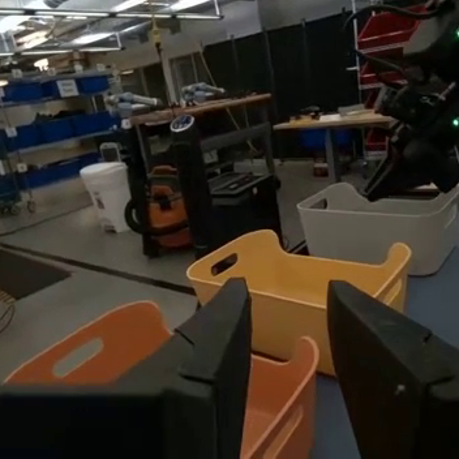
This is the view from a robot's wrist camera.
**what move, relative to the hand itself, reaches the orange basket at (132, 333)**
Left: 4.8 inches / down: 6.4 inches / forward: 9.0 inches.

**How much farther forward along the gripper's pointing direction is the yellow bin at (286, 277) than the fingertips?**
14.5 inches.

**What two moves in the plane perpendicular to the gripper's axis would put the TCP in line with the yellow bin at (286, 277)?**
Right: 1.0 inches / down: 7.0 inches.

